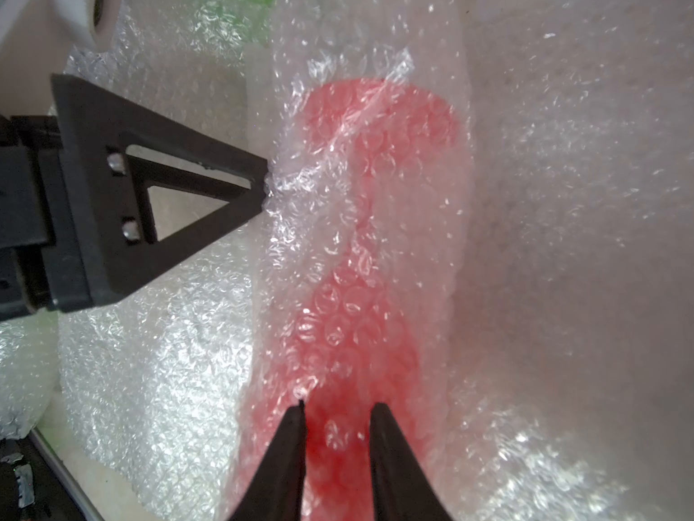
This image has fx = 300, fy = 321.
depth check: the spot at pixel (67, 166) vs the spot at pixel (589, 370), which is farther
the spot at pixel (589, 370)
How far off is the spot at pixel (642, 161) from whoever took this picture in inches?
~5.7 inches
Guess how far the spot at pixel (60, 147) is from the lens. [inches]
~4.2 inches
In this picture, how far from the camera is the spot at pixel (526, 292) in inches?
~6.1 inches
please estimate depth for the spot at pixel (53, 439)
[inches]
~11.7 inches
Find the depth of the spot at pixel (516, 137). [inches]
~6.5 inches
